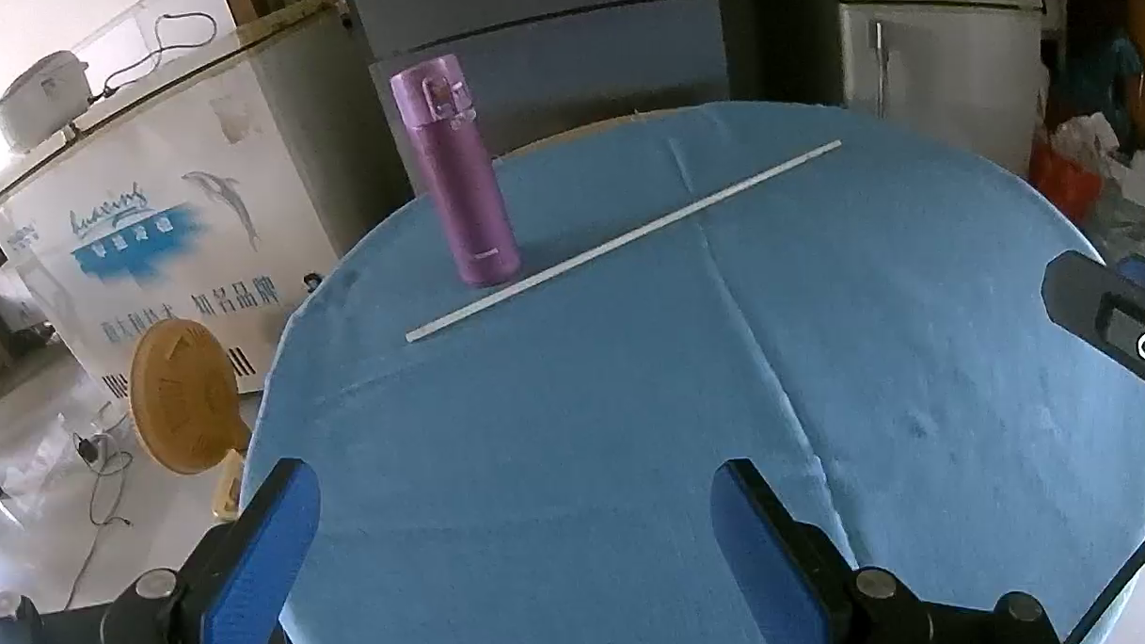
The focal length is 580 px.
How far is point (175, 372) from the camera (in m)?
1.021
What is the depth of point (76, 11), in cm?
132.1
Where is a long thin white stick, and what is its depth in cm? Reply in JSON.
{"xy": [620, 241], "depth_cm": 55.6}
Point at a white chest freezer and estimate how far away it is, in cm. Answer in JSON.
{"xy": [154, 220], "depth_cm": 109.5}
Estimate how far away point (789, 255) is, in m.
0.474
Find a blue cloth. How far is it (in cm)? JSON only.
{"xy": [841, 465], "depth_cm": 30.7}
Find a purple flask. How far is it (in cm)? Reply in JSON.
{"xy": [457, 178], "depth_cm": 49.1}
